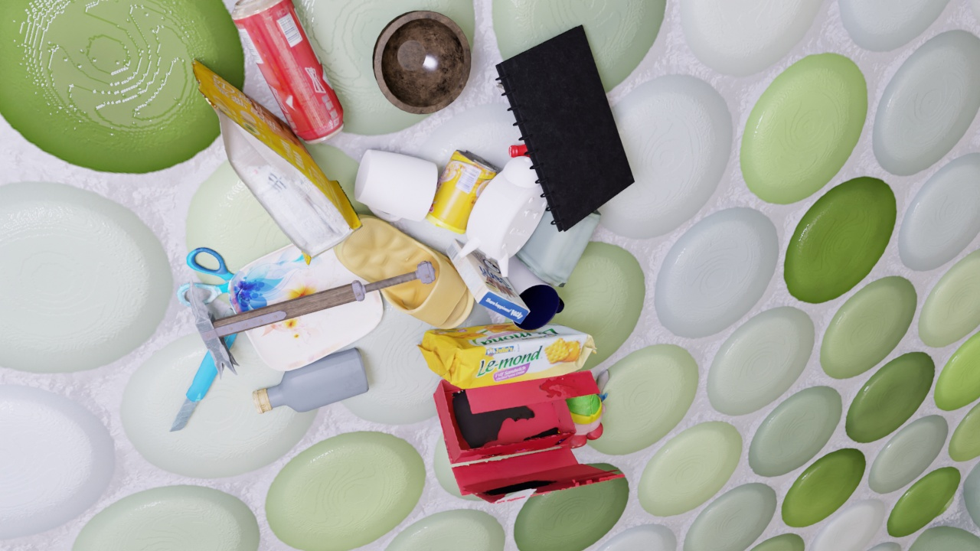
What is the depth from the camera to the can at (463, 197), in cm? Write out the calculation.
Edge pixels: (478, 156), (440, 227)
Real span across the line of sight ~ 11.0 cm
Span in the image = sqrt((478 - 440)**2 + (227 - 156)**2) = 81 px
Focal length ~ 700 px
Distance = focal length * real span / span in the image = 700 * 11.0 / 81 = 95.1 cm
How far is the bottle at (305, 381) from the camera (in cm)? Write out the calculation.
Edge pixels: (254, 404), (364, 367)
Real span across the line of sight ~ 17.0 cm
Span in the image = sqrt((364 - 254)**2 + (404 - 367)**2) = 116 px
Distance = focal length * real span / span in the image = 700 * 17.0 / 116 = 102.6 cm
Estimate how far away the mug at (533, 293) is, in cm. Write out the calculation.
Edge pixels: (519, 259), (519, 327)
Real span across the line of sight ~ 10.5 cm
Span in the image = 327 - 259 = 68 px
Distance = focal length * real span / span in the image = 700 * 10.5 / 68 = 108.1 cm
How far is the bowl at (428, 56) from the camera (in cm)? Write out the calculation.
Edge pixels: (421, 10), (421, 114)
Real span across the line of sight ~ 12.8 cm
Span in the image = 114 - 10 = 104 px
Distance = focal length * real span / span in the image = 700 * 12.8 / 104 = 86.2 cm
